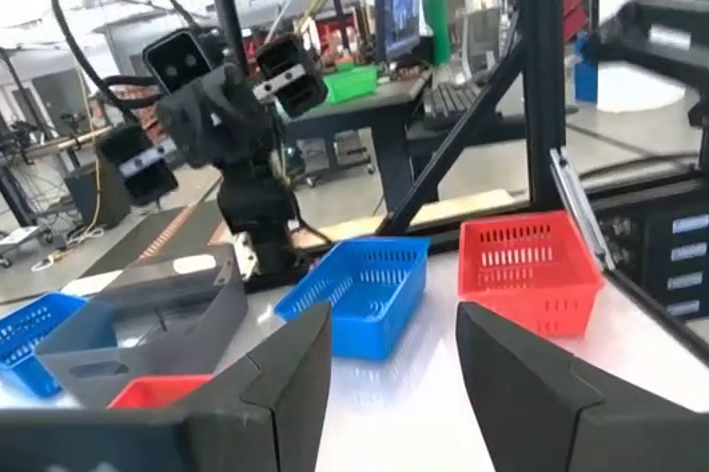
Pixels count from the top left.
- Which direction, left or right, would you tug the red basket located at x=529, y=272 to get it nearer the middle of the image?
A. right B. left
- B
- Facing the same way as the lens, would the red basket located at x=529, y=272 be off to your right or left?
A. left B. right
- B
